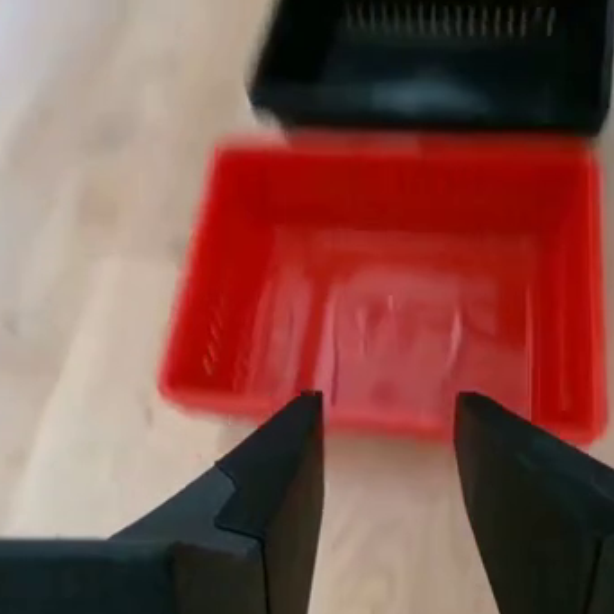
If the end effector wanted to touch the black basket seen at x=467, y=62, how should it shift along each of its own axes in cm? To get to the black basket seen at x=467, y=62: 6.4cm right, 8.2cm up and 26.4cm forward.
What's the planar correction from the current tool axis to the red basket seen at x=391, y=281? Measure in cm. To line the gripper up with the red basket seen at x=391, y=281 in its own frame, it should move 1.7cm right and 2.2cm down.
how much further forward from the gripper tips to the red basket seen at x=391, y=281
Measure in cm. 17.3cm forward.
